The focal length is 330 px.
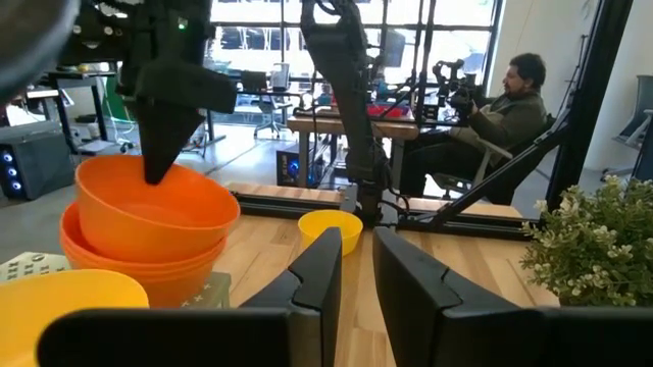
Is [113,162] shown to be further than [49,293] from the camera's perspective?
Yes

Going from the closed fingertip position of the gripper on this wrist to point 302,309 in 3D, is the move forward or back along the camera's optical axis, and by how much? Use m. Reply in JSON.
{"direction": "back", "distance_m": 0.052}

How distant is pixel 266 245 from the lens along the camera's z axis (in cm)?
62.2

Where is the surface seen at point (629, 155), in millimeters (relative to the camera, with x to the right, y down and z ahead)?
(2838, -294, 3086)

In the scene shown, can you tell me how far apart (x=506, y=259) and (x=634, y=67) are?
362.1 centimetres

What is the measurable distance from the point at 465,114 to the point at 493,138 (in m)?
0.223

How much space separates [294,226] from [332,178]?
2051mm

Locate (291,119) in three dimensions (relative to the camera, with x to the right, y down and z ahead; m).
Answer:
(-0.226, -0.406, 2.009)

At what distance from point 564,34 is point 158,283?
434.7cm

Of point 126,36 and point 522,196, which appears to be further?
point 522,196

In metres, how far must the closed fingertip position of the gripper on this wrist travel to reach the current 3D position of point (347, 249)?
0.489

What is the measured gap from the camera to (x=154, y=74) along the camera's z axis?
228 millimetres

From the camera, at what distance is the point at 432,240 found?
65.6 cm

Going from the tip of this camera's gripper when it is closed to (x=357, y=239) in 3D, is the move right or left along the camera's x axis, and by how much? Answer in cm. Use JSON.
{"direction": "right", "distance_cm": 4.3}

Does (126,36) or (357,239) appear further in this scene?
(357,239)

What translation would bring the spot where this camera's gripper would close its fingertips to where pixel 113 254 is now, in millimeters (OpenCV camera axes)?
(-156, 27, 113)

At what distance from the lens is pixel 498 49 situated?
3488mm

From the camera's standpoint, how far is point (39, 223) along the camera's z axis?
233.1 cm

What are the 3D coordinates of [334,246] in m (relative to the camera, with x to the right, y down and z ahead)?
(0.001, 0.016, 0.089)

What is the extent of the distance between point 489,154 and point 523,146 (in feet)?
0.632

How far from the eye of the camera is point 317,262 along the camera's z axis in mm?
79

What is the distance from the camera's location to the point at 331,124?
6.399 ft

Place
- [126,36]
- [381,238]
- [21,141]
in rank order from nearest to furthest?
1. [381,238]
2. [126,36]
3. [21,141]

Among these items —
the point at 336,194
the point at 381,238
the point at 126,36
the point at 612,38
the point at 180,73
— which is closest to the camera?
the point at 381,238

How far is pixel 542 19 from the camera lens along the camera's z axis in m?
3.343

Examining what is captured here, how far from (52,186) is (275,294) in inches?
145.31

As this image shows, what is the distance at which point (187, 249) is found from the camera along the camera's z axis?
239mm
